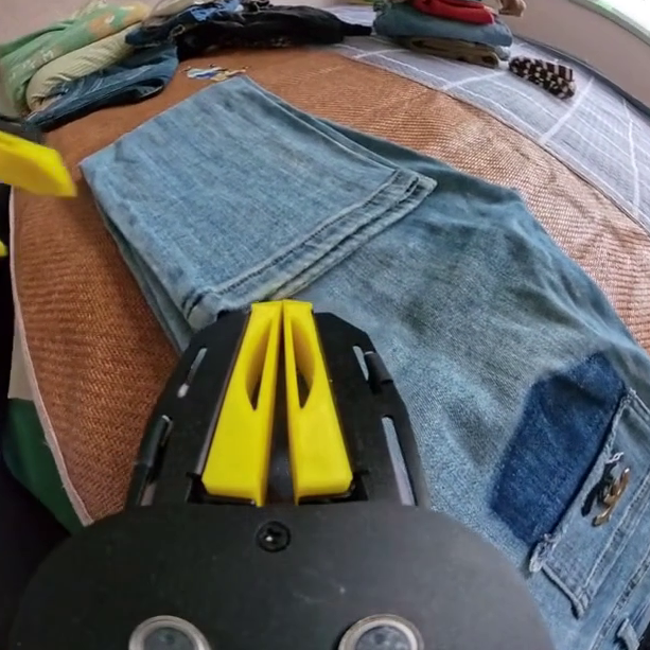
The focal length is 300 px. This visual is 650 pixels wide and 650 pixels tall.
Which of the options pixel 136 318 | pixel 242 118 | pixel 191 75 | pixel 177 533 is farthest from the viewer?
pixel 191 75

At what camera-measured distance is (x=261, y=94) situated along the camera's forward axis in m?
0.444

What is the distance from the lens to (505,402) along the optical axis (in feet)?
0.737

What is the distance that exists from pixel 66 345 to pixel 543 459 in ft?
1.674

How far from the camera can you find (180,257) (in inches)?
11.15

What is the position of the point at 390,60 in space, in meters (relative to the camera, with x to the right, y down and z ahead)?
(0.217, -0.780, 0.678)

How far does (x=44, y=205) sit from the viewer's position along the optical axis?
36.9 cm

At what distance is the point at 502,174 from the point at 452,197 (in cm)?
20.1

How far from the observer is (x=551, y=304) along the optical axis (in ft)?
0.836

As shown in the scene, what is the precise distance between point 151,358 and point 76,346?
110 mm

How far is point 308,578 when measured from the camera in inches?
1.64

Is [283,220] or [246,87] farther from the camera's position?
[246,87]

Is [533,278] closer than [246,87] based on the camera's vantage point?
Yes

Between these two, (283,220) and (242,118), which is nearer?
(283,220)

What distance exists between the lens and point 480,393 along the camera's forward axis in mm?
231

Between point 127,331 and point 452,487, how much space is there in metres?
0.341

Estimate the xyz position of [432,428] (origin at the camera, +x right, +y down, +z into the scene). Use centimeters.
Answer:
(8.4, 8.0, 21.8)

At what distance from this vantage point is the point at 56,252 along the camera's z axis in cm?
31.9

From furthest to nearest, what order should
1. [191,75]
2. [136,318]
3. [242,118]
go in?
[191,75], [242,118], [136,318]

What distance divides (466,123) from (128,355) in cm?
73.8

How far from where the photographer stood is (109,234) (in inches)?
12.89

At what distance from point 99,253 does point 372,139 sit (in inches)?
16.96

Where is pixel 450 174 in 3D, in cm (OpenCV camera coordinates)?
(17.5, -20.3, 36.3)
